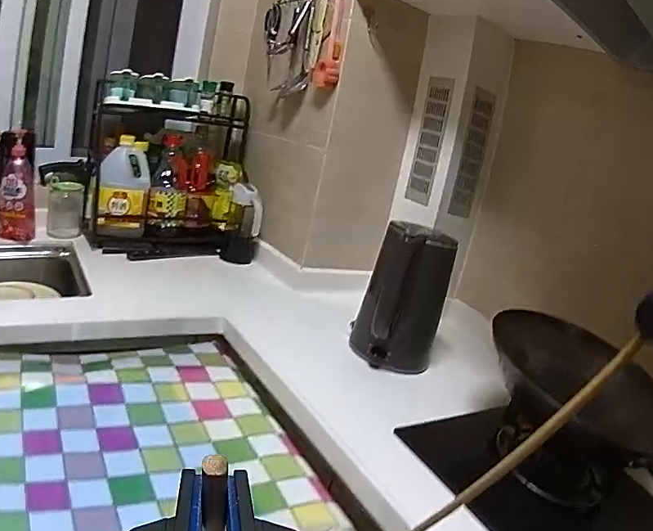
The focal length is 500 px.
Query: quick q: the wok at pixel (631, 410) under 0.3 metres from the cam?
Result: No
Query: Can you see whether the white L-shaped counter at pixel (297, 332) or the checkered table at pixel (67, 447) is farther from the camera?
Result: The white L-shaped counter.
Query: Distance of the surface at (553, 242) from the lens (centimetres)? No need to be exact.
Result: It's about 102 centimetres away.
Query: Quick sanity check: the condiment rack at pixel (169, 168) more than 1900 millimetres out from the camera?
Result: No
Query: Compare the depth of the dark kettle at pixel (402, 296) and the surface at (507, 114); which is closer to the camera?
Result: The dark kettle at pixel (402, 296) is closest.
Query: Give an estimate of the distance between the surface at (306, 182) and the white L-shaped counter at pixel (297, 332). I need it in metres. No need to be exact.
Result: Roughly 0.37 metres.
